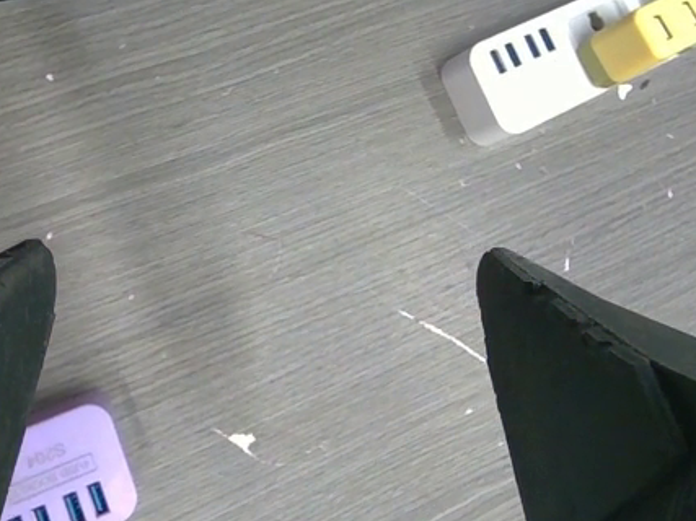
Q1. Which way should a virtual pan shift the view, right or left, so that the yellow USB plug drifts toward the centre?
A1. Right.

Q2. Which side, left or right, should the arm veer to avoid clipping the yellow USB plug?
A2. Left.

